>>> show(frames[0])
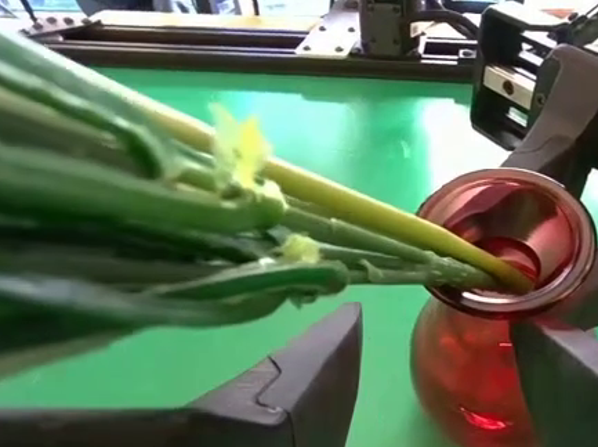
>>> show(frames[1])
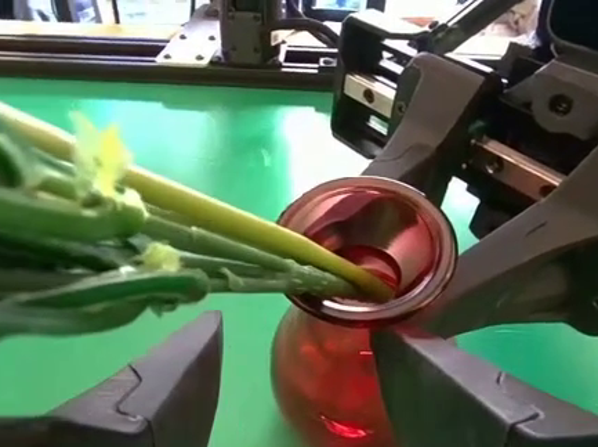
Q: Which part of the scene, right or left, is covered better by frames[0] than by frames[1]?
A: Left
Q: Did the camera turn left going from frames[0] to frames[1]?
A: No
